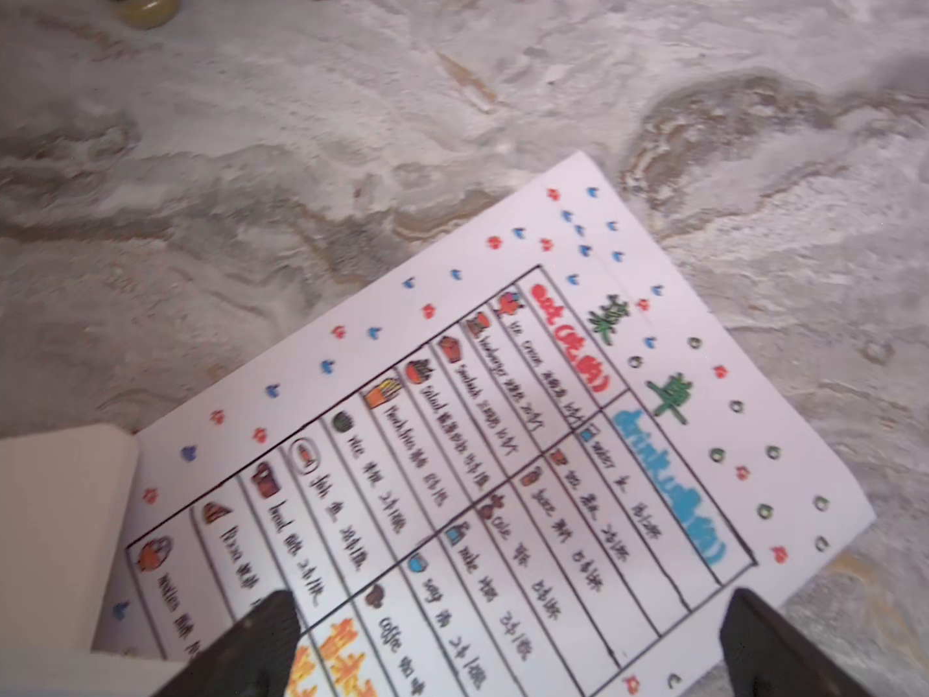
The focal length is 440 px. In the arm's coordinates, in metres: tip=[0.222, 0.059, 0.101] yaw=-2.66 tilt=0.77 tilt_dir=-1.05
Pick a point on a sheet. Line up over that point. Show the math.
Sheet: pixel (511, 466)
Going straight down, the gripper lands at: (514, 566)
Offset right in the image: about -0.002 m
Offset up in the image: about 0.038 m
Image right, in the arm's axes = (cos(yaw), sin(yaw)) = (cos(-2.66), sin(-2.66)) = (-0.886, -0.463)
Image up, in the arm's axes = (-sin(yaw), cos(yaw)) = (0.463, -0.886)
Move = offset right * image right + offset up * image up = -0.002 * (-0.886, -0.463) + 0.038 * (0.463, -0.886) = (0.019, -0.033) m
New position = tip + move = (0.222, 0.059) + (0.019, -0.033) = (0.241, 0.026) m
Length of the move = sqrt(0.019^2 + (-0.033)^2) = 0.038 m
Lined up to begin with (within 0.02 m)? 0.038 >= 0.02, so no
